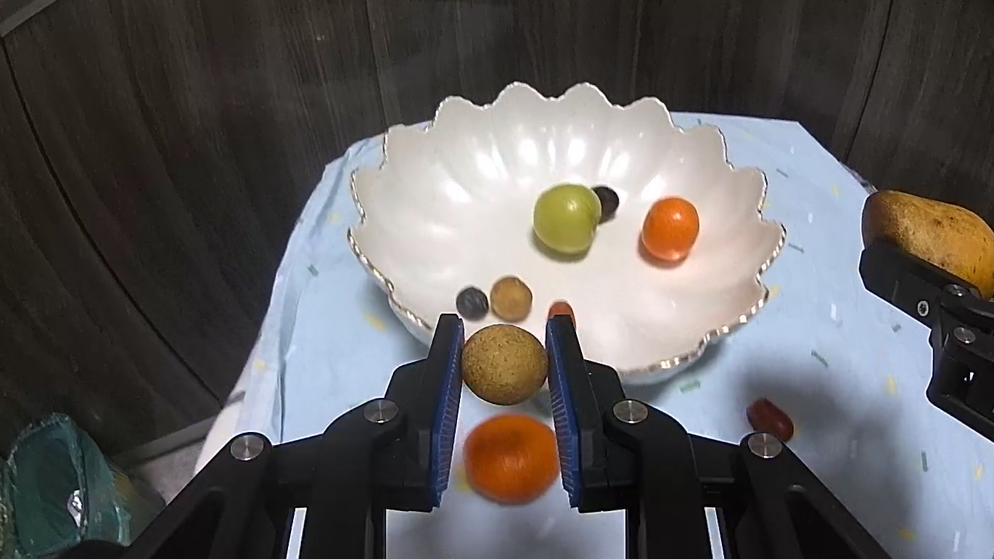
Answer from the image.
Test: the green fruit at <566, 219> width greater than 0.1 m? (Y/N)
N
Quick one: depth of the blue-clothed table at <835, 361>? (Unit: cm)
23.2 cm
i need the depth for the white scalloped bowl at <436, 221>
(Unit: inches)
13.1 in
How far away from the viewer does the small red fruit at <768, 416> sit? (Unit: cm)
20.1 cm
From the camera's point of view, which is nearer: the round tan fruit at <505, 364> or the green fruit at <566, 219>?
the round tan fruit
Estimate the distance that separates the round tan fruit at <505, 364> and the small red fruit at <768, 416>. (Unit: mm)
196 mm
